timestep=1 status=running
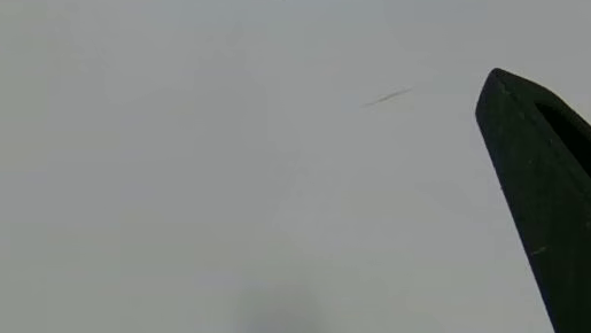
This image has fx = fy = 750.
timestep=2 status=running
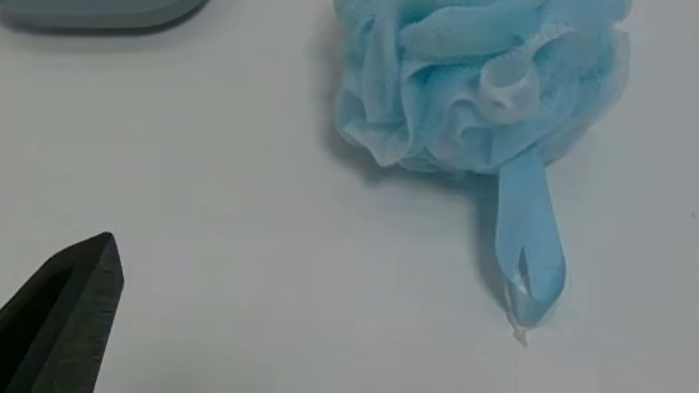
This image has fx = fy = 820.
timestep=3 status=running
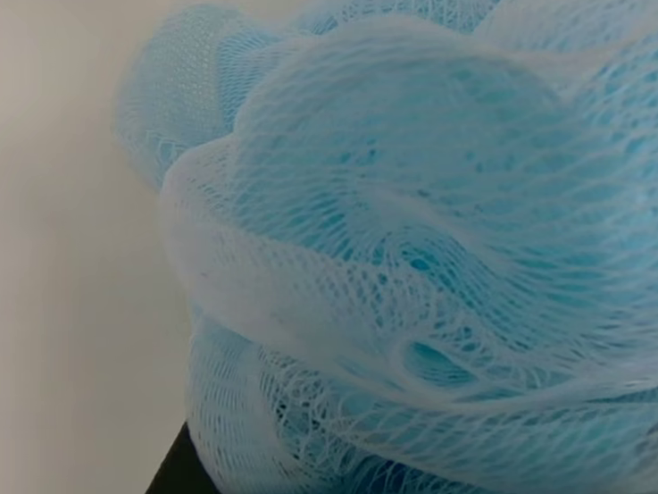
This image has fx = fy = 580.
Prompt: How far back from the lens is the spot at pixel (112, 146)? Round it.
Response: about 6 in

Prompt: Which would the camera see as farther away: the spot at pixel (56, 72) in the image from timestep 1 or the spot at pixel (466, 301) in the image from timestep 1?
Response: the spot at pixel (56, 72) in the image from timestep 1

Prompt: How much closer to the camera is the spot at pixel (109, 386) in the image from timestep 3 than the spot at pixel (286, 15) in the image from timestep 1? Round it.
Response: 6 in

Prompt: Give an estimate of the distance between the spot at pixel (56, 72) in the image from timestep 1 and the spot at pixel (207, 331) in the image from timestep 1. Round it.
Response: about 5 in

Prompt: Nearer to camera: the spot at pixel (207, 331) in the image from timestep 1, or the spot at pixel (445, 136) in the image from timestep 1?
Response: the spot at pixel (207, 331) in the image from timestep 1

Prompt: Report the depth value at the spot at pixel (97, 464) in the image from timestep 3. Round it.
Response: about 7 in

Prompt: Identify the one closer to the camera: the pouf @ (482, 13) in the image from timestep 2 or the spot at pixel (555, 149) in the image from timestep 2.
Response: the pouf @ (482, 13) in the image from timestep 2

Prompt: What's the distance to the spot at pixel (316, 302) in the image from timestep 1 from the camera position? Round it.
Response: about 9 in

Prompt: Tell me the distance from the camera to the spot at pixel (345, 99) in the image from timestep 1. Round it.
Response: about 11 in

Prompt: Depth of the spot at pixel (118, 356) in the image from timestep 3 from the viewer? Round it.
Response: about 7 in

